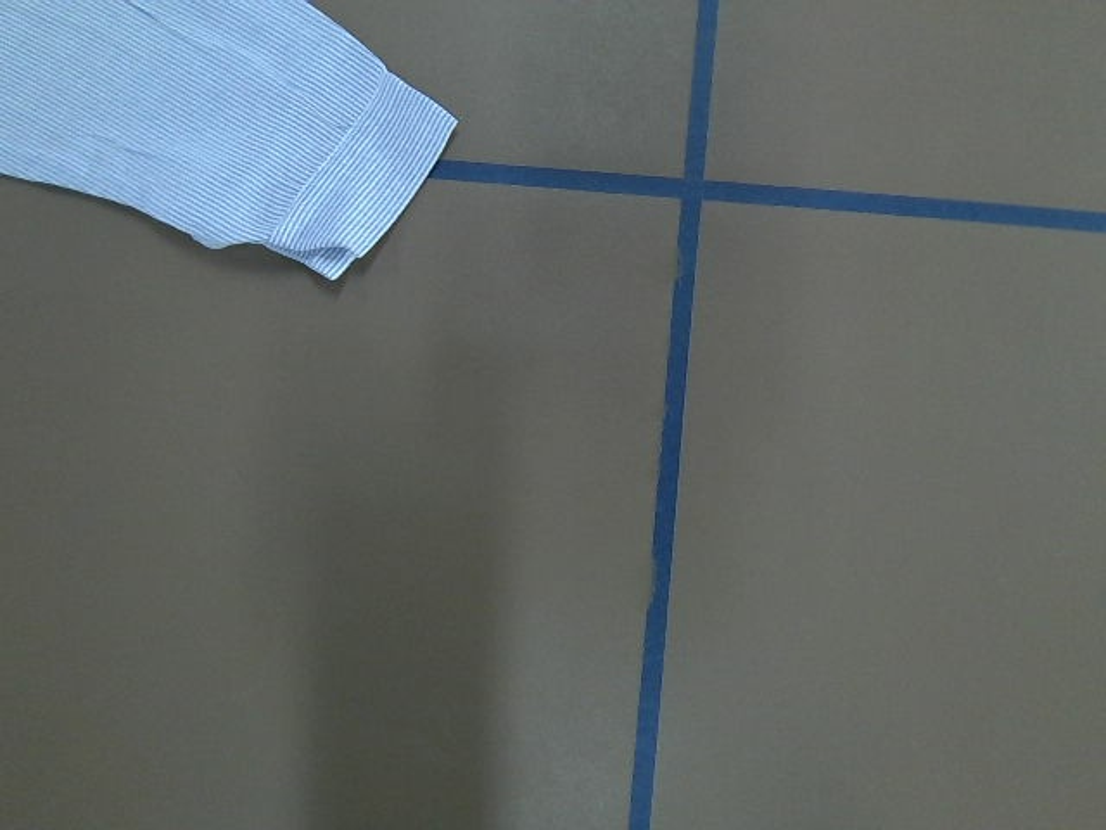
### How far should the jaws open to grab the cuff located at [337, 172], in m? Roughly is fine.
0.04 m.

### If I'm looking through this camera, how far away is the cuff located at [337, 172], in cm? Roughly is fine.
39 cm.

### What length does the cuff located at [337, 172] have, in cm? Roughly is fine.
10 cm.

